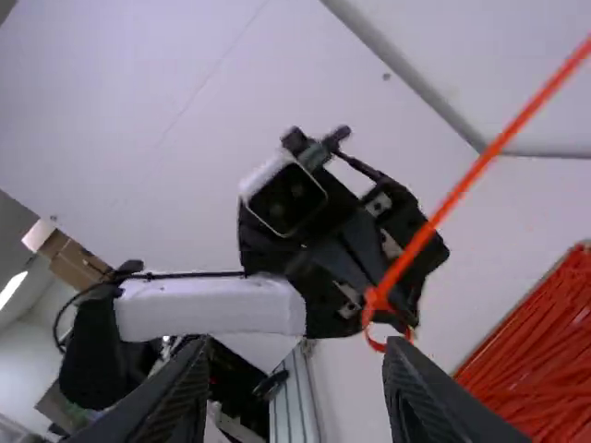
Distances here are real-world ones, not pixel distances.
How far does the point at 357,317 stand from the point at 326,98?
653 mm

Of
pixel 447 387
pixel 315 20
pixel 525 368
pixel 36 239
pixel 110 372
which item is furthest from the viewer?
pixel 36 239

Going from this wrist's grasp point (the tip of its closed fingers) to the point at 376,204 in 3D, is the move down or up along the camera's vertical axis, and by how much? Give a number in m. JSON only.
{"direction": "up", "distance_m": 0.049}

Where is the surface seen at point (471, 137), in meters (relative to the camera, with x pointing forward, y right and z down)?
(0.861, 0.418, -0.210)

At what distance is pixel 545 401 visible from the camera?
0.390 meters

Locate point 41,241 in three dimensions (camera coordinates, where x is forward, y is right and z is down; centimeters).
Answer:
(266.4, -189.9, 11.6)

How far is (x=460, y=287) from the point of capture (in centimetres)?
63.6

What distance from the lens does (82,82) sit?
2.525 ft

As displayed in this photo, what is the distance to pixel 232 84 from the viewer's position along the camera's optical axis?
2.608ft

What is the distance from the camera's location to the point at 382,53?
81.5 cm

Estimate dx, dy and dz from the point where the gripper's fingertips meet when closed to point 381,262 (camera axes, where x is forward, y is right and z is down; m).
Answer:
(0.101, 0.045, -0.015)

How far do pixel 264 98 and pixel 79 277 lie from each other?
2.386m

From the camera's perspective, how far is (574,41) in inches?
17.97

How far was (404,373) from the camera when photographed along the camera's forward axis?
0.277 ft

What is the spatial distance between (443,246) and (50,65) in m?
0.883

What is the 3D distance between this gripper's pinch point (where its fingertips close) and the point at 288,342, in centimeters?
88.3

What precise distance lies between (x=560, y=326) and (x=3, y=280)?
4.044 m

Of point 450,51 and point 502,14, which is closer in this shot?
point 502,14

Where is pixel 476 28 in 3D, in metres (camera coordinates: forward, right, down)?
(0.567, 0.284, -0.313)

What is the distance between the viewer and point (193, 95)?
0.793 m

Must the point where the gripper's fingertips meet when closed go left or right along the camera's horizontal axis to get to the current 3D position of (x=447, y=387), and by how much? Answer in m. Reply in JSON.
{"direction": "right", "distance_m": 0.028}

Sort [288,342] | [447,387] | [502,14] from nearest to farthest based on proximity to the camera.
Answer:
[447,387] → [502,14] → [288,342]

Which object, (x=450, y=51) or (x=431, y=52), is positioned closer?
(x=450, y=51)

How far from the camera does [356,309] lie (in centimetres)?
26.6

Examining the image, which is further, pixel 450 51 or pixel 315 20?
pixel 315 20

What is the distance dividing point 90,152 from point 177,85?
24.7cm

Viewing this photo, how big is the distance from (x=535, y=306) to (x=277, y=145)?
0.583 m
